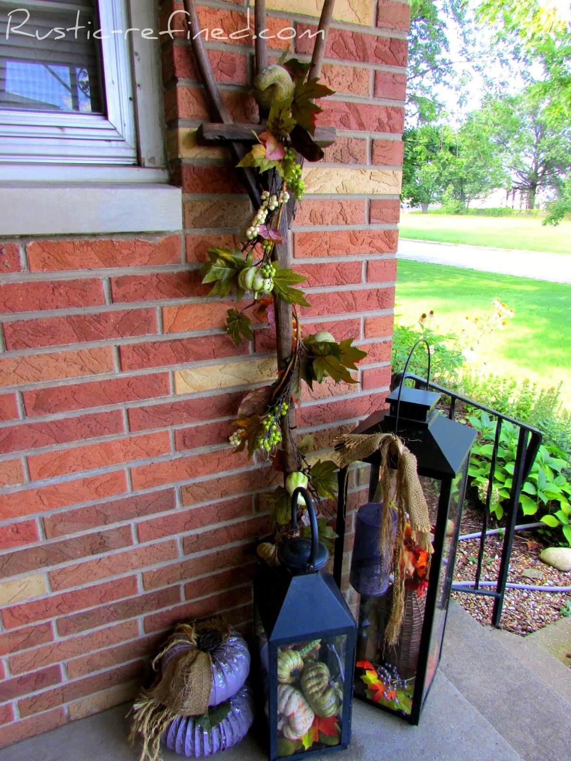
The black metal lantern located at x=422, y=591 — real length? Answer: around 0.7 meters
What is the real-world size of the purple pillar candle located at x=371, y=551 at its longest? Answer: It's about 0.2 meters long.
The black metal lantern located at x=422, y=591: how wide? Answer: 0.2 meters or so.
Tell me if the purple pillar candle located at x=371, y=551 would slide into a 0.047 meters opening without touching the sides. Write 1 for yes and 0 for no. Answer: 0
